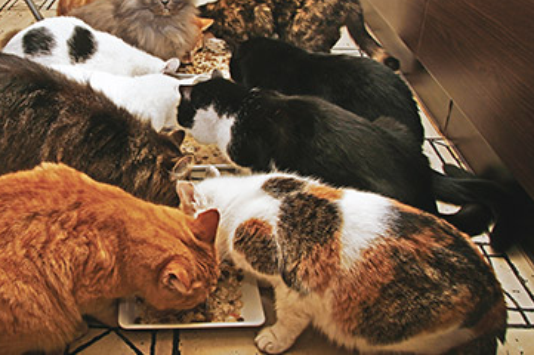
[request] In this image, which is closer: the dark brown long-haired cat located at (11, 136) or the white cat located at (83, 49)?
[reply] The dark brown long-haired cat, by the look of it.
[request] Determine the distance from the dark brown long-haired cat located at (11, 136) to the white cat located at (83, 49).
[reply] Straight line: 43.1 centimeters.
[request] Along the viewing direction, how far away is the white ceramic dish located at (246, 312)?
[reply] Maybe 107.6 centimeters.
